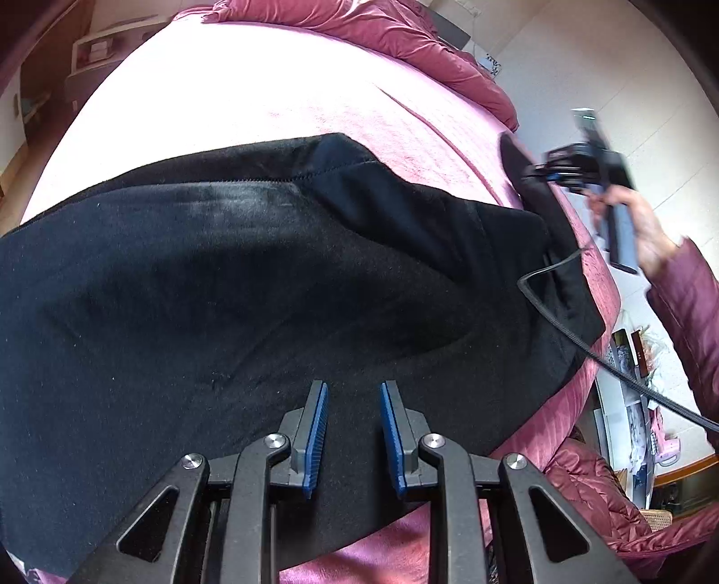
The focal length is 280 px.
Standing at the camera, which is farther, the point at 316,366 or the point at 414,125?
the point at 414,125

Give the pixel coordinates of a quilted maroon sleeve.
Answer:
[687, 306]

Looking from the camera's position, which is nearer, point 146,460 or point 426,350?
point 146,460

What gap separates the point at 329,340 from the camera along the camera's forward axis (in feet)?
0.455

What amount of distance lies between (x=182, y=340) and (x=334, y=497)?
9.8 cm

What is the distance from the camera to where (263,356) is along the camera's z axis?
0.401ft

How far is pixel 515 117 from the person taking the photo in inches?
39.92

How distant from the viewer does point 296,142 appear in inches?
6.92

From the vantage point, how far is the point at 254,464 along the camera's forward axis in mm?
64

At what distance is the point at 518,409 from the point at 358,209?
0.573 feet

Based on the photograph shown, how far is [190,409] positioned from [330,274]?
0.098 metres

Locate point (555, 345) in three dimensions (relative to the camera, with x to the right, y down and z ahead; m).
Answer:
(0.187, 0.030, 0.209)

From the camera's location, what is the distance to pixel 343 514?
99mm

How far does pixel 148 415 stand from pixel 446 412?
0.149 metres

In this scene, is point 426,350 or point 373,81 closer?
point 426,350

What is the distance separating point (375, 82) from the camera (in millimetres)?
388

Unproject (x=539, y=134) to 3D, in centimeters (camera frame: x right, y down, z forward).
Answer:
(122.1, -118.2, 125.7)

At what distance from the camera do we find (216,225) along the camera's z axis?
13.0cm
